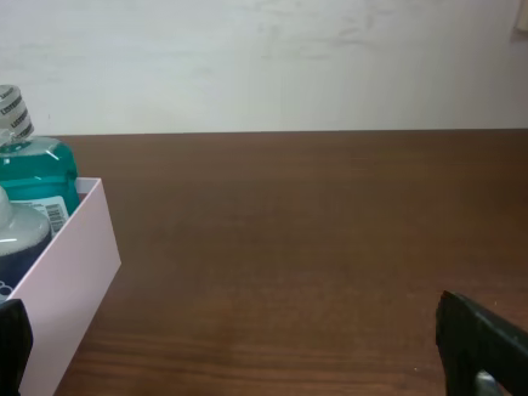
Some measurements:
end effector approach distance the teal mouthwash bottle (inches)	7
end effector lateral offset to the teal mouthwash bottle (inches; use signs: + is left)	5
